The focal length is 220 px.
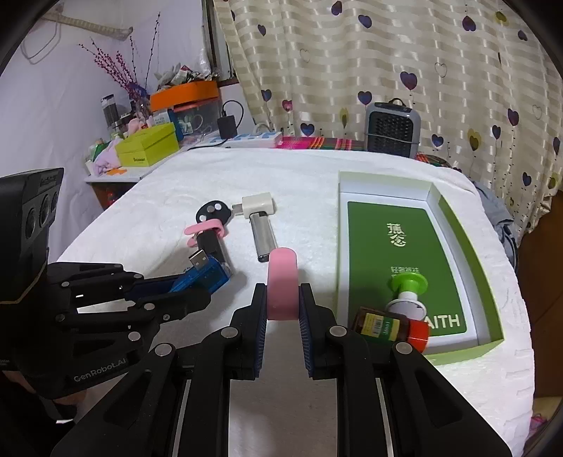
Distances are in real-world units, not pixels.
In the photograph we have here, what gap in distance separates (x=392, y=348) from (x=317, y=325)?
0.105 ft

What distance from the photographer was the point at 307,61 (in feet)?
1.69

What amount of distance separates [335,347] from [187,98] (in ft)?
2.83

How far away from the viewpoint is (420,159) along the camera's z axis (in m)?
0.42

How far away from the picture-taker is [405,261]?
0.646ft

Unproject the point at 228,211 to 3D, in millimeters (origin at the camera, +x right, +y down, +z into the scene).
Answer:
(-69, -32, 281)

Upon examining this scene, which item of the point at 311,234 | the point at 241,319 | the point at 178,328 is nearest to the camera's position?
the point at 241,319

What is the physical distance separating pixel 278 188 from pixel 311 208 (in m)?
0.07

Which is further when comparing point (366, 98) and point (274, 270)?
point (366, 98)

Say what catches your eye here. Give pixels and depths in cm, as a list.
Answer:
- green box (454, 225): 19.0 cm

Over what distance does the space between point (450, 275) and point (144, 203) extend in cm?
48.9

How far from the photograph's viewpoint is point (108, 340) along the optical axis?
0.07m

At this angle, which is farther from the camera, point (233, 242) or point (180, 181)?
point (180, 181)

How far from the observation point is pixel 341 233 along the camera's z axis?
23.9 cm

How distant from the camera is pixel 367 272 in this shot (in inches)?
7.65

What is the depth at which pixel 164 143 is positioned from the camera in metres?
0.61

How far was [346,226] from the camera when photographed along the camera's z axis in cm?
24.6

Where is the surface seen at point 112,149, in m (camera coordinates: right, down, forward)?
(-0.699, -0.358, 0.644)
